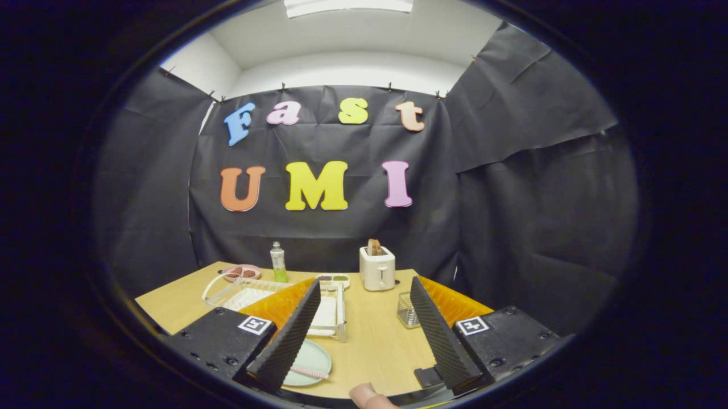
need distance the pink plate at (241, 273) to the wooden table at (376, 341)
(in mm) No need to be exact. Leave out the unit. 735
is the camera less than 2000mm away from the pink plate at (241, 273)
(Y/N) Y.
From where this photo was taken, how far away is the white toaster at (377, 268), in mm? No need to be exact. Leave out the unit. 668
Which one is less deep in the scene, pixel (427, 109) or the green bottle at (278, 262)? green bottle at (278, 262)
